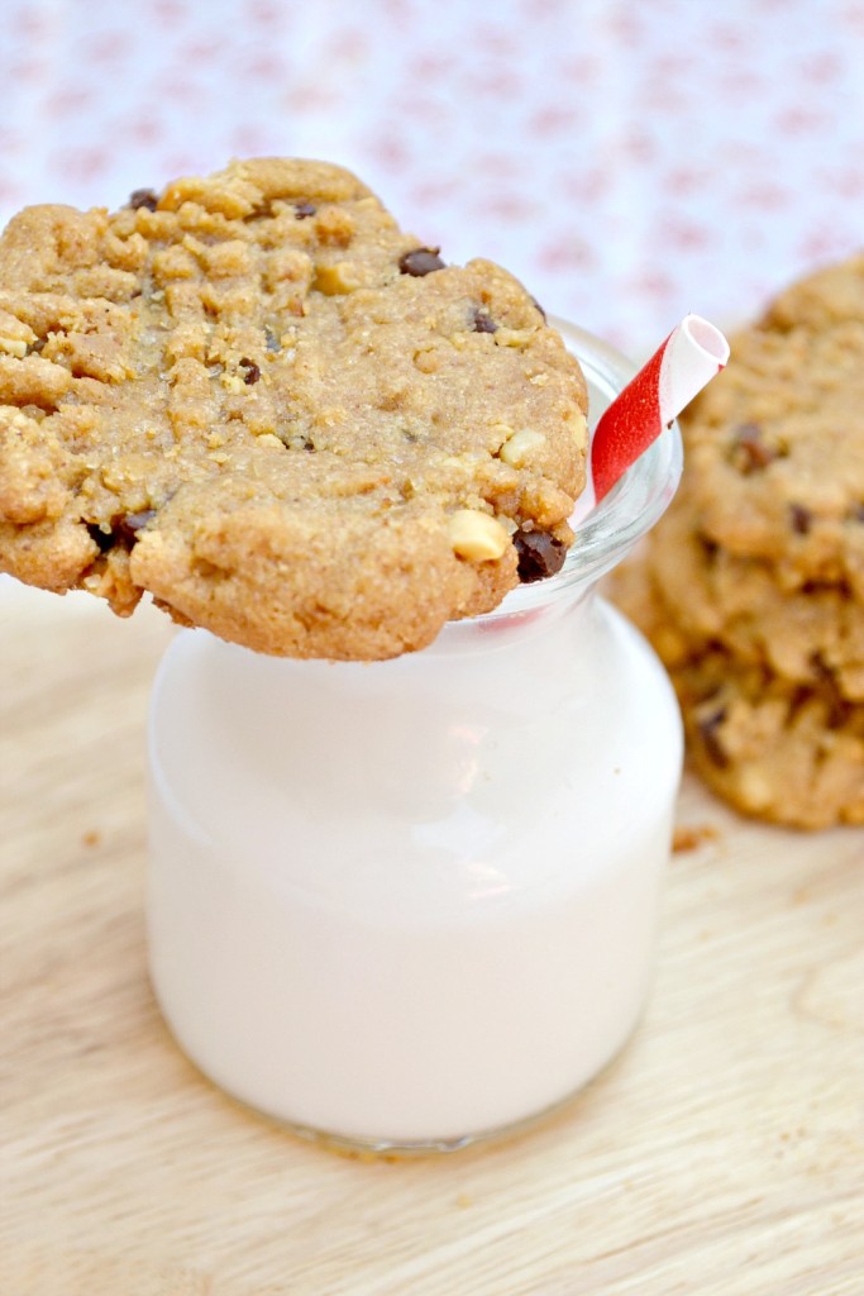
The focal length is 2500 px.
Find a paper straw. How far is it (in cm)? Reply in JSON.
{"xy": [655, 398], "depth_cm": 26.0}
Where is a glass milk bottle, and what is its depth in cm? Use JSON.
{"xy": [421, 851], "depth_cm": 28.7}
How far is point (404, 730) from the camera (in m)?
0.28
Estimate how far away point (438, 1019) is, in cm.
29.6
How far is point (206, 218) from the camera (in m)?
0.28
